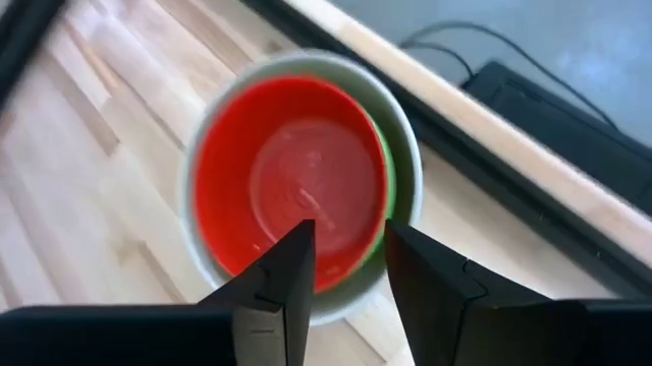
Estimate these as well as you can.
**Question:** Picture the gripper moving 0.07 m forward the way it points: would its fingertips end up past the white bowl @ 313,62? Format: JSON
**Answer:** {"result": false}

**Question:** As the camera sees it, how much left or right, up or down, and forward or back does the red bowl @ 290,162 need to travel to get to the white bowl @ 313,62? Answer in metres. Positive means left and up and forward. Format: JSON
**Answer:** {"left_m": -0.017, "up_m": 0.053, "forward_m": -0.042}

